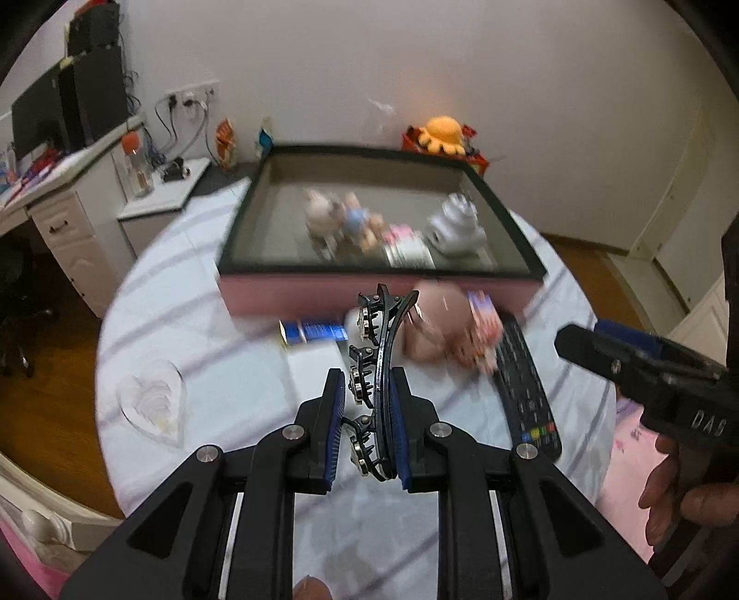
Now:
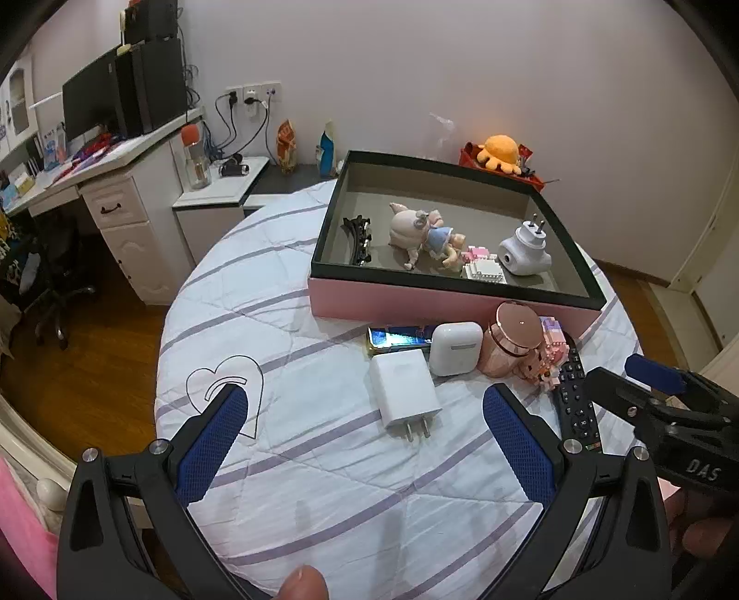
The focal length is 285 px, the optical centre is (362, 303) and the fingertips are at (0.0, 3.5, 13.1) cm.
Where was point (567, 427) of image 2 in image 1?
[514, 411]
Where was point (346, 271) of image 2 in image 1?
[256, 266]
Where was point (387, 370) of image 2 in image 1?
[298, 365]
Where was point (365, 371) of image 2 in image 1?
[280, 367]
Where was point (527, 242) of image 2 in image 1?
[455, 219]
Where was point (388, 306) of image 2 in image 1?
[305, 298]
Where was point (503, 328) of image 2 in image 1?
[422, 312]
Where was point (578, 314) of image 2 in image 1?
[516, 288]
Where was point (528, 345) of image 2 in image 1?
[454, 327]
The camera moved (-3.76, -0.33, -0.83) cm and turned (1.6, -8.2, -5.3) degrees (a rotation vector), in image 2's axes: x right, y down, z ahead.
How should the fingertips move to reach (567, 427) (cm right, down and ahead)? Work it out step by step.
Same point in image 1: (514, 411)
Lens distortion: too large to triangulate
Depth by eye ≈ 17.6 cm
Right of the camera ≈ 17.2 cm
Down from the camera ≈ 10.3 cm
Offset = (right, down, depth) - fingertips = (17.2, 10.3, 17.6) - (0.0, 3.5, 13.1) = (17.2, 6.8, 4.5) cm
Between the fingers? no
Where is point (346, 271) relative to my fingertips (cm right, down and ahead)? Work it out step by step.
Same point in image 1: (256, 266)
Lens distortion: too large to triangulate
Depth by eye ≈ 20.9 cm
Right of the camera = (x - centre x) * depth / focal length = (346 - 362) * 20.9 / 285 = -1.2 cm
Down from the camera = (y - centre y) * depth / focal length = (271 - 303) * 20.9 / 285 = -2.3 cm
Offset = (right, down, depth) - fingertips = (-1.2, -2.3, 20.9) - (0.0, 3.5, 13.1) = (-1.2, -5.8, 7.8) cm
Between the fingers? no
